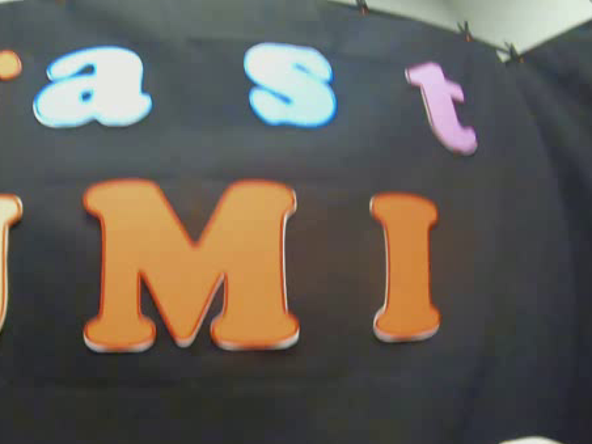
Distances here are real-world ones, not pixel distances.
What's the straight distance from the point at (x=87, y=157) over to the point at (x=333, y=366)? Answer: 46.0 cm.
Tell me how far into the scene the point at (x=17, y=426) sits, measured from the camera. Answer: 39.2 cm.
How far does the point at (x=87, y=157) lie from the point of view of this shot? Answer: 50.2 cm.
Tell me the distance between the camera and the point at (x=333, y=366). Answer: 54.2 cm.
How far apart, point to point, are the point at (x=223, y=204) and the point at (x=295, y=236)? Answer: 10.5 cm.
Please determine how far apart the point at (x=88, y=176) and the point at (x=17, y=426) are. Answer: 39.9 cm.
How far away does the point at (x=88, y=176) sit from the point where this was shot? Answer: 49.7 cm.
